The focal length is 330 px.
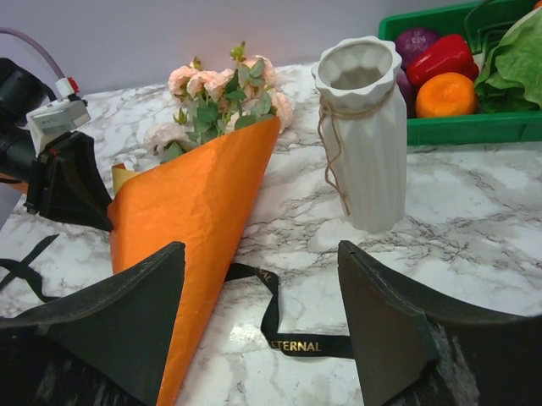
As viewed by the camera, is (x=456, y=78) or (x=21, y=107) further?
(x=456, y=78)

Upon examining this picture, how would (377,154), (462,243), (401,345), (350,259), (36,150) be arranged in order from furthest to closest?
(462,243), (36,150), (377,154), (350,259), (401,345)

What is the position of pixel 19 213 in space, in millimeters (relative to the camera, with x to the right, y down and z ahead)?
(-553, 19, 715)

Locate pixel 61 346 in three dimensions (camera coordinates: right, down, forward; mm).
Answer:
(-40, 27, 62)

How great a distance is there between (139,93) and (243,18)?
0.337 meters

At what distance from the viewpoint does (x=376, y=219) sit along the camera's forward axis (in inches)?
16.08

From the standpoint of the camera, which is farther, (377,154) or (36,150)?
(36,150)

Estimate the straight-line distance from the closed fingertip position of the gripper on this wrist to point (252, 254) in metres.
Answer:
0.341

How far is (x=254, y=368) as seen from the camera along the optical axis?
15.94 inches

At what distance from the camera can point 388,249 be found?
0.427m

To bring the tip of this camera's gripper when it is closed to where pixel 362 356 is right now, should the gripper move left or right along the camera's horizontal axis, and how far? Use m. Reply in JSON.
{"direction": "right", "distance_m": 0.035}

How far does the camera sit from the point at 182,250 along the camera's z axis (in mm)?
147

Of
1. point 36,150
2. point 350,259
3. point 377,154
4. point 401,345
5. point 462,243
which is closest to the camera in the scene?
point 401,345

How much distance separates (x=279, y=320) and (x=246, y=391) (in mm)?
90

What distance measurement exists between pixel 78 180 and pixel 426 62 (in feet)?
1.663

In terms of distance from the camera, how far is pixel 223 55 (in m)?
0.699

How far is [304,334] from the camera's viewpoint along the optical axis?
386mm

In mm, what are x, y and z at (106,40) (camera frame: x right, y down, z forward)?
(-367, -362, 722)

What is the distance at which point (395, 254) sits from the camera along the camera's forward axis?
420 millimetres

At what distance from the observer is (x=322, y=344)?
0.380 metres

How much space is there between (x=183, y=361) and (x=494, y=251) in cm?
39.5

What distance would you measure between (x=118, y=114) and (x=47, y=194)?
17.75 inches

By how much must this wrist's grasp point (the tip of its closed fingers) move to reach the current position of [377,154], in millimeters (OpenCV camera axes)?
(102, -66, 157)

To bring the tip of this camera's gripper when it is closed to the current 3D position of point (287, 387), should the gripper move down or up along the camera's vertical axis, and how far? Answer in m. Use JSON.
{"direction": "down", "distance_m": 0.193}

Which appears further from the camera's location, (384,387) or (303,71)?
(303,71)

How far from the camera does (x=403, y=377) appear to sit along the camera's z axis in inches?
2.90
